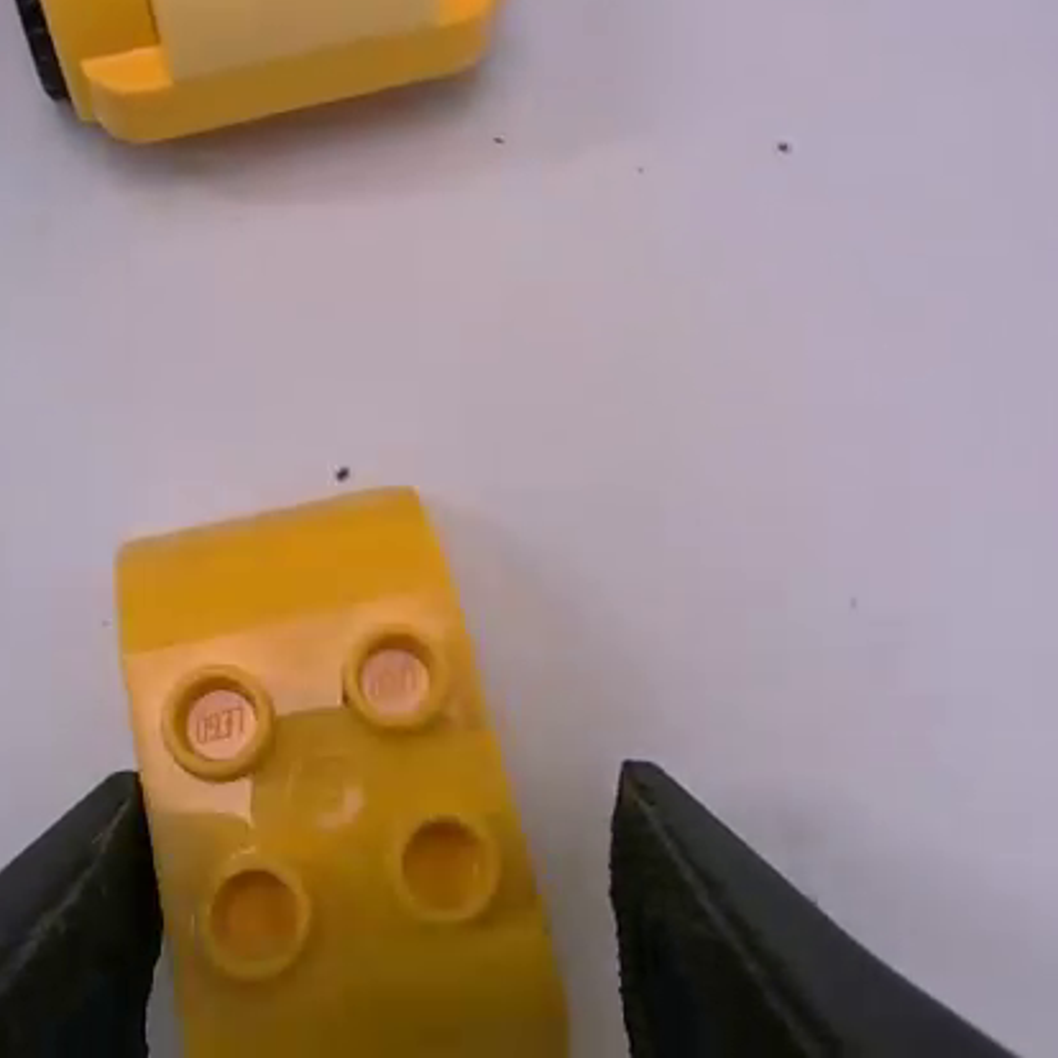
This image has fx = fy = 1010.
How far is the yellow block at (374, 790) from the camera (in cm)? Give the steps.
True span ≈ 3.0 cm
Opposite edges: (152, 831), (502, 767)
Span in the image = √((502 - 152)² + (831 - 767)²) = 356 px
Depth = focal length × true span / span in the image = 1010 × 3.0 / 356 = 8.5 cm
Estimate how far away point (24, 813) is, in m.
0.105
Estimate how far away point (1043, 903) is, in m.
0.106
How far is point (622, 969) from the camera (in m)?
0.094
